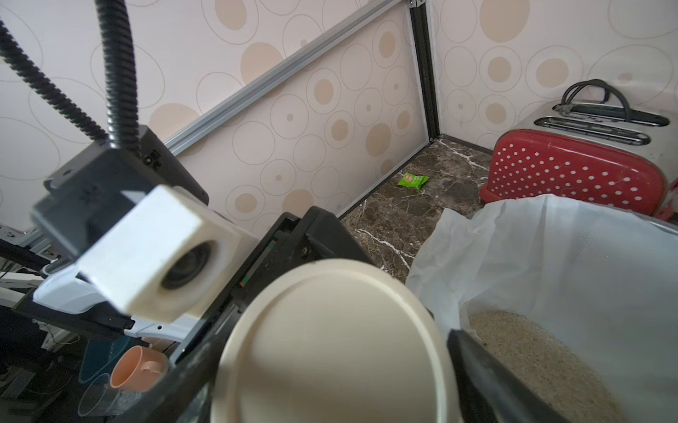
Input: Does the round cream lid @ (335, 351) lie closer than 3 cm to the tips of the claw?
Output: yep
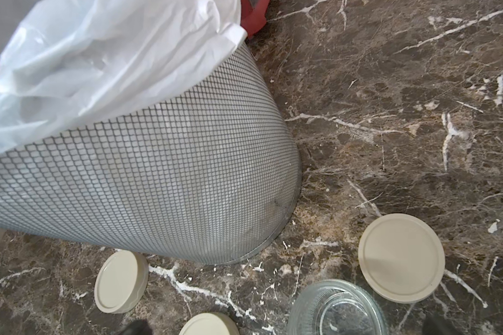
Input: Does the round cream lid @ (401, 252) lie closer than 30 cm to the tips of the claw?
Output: yep
